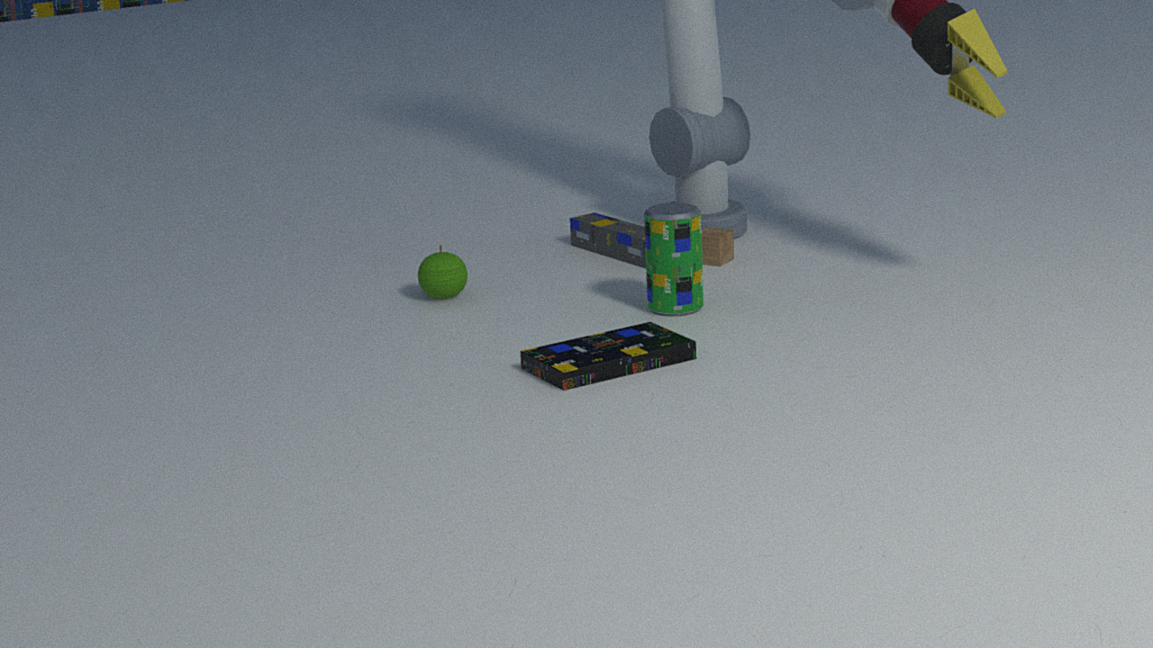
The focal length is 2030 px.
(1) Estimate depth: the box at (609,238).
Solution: 2.61 m
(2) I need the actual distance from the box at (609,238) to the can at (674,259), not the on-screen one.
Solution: 0.28 m
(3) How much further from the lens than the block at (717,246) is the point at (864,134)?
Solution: 0.70 m
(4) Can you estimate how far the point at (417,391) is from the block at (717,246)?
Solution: 0.55 m
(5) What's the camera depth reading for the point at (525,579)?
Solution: 1.68 m
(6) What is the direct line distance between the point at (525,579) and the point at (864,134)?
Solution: 1.73 m
